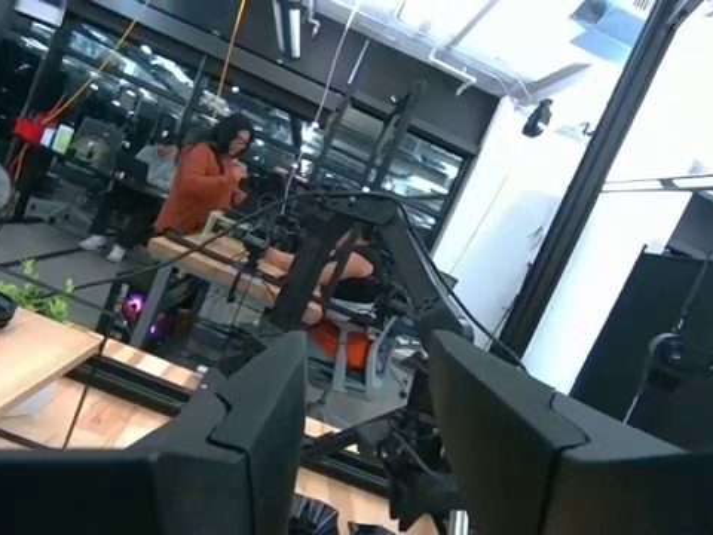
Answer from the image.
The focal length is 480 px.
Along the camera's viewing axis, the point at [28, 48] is 3.88 m out.
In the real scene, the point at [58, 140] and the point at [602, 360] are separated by 4.14 m, point to point.
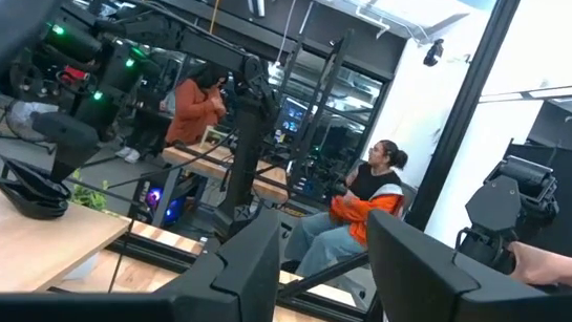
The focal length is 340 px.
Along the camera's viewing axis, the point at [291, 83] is 4.42 m out.
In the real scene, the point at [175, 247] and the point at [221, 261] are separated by 0.79 m, point to point.
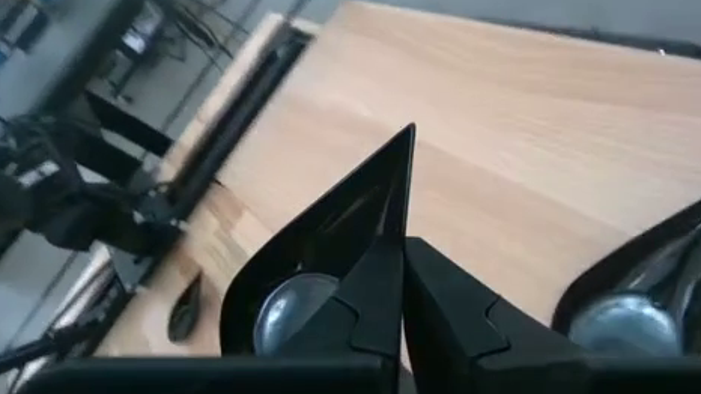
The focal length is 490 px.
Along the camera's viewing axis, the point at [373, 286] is 0.08 m out.
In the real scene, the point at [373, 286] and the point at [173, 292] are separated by 0.64 m, point to point.
